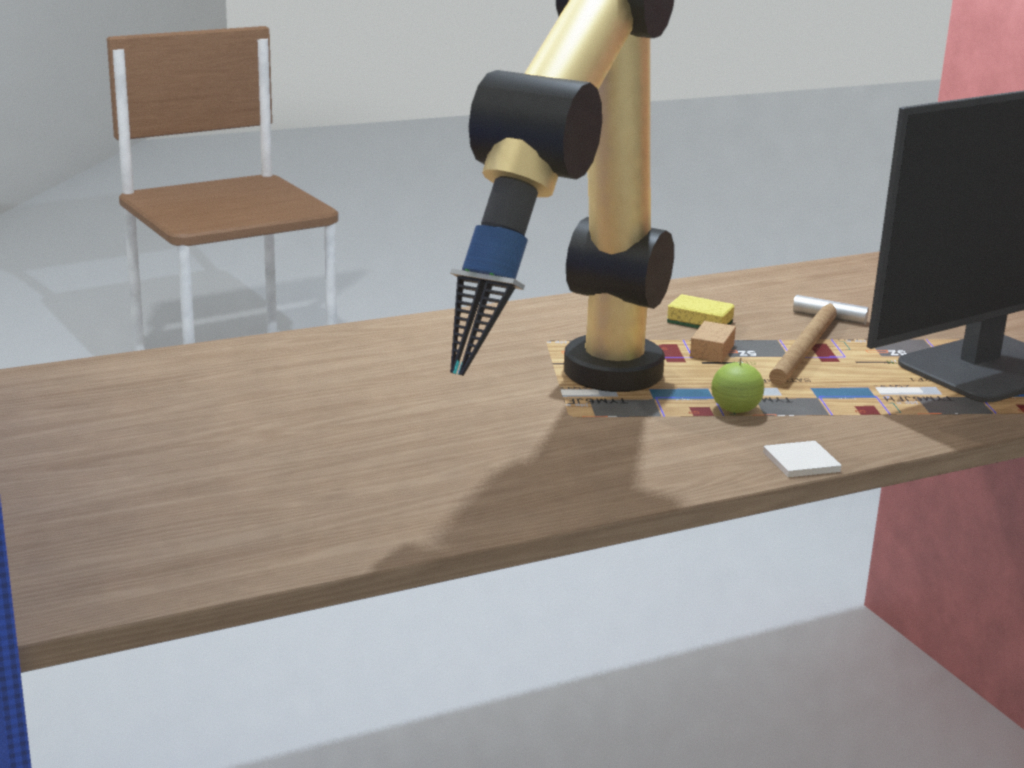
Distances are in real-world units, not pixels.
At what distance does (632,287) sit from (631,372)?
4.63 inches

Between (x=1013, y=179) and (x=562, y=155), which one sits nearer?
(x=562, y=155)

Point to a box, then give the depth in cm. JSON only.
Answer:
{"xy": [712, 341], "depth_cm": 207.7}

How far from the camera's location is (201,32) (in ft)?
12.225

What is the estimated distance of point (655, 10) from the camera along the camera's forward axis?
174.4 cm

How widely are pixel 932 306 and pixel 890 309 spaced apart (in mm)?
82

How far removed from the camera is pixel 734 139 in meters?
6.446

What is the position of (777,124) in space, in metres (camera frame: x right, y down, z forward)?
(1.205, -1.178, 6.737)

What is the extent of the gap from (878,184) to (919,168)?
4121 millimetres

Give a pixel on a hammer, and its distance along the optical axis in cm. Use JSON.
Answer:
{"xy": [814, 331], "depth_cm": 214.3}

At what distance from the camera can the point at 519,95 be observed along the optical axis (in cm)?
158.5

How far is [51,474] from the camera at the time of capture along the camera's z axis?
1703 millimetres

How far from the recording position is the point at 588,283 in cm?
194.9

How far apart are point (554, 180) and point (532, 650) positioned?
4.382 ft

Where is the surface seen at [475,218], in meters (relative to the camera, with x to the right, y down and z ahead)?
(-0.129, -0.584, 5.238)

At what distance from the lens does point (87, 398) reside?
1.901 meters

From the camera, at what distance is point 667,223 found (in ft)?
17.252

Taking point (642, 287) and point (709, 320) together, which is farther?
point (709, 320)

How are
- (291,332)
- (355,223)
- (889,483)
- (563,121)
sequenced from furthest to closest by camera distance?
1. (355,223)
2. (291,332)
3. (889,483)
4. (563,121)
